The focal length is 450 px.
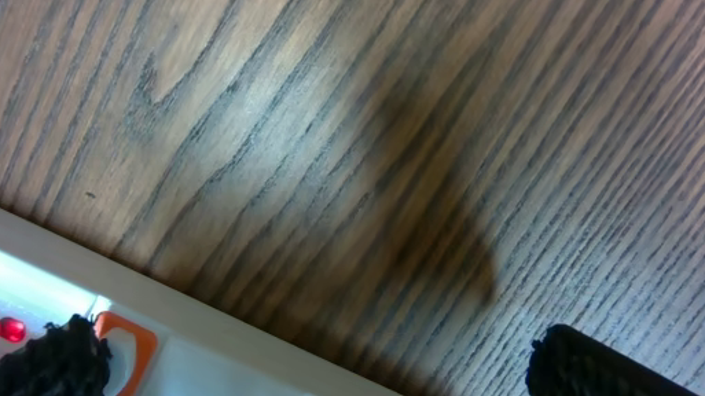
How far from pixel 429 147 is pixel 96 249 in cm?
9.3

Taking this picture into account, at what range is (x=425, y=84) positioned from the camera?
0.11m

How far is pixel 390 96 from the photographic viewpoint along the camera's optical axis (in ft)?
0.35

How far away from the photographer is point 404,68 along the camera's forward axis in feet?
0.35

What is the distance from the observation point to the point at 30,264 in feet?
0.33

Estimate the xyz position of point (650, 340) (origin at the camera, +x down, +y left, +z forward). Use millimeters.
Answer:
(36, -76, 119)

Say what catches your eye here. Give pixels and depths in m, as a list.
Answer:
- socket [208, 351]: 0.103 m

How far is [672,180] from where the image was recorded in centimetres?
11.1

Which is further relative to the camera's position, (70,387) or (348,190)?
(348,190)

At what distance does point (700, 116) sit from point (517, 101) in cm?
4.2

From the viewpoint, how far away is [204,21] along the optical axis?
10.6 centimetres

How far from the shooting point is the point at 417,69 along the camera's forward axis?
0.350ft

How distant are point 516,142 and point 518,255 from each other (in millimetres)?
28

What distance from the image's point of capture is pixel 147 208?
11.6 cm

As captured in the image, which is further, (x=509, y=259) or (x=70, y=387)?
(x=509, y=259)

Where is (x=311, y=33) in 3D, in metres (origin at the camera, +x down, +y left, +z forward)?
(-0.040, 0.010, 0.106)

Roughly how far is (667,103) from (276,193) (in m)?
0.10
